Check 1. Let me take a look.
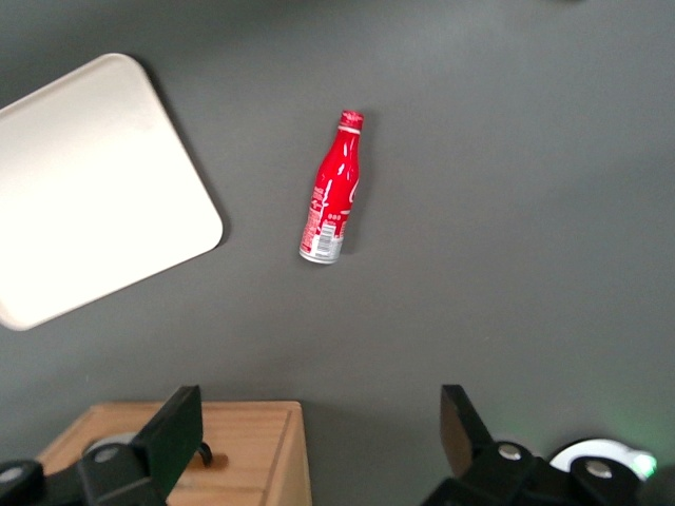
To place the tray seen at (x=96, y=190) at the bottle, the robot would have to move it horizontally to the right in the image.
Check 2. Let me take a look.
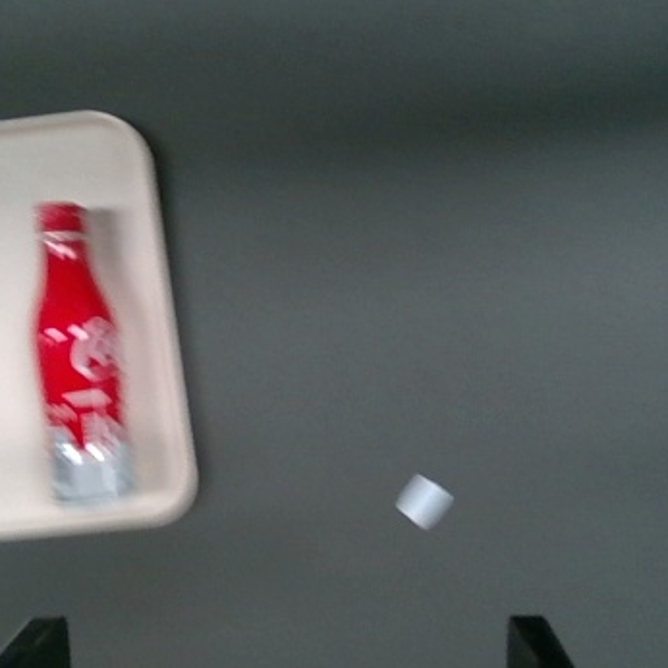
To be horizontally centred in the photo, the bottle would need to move right.
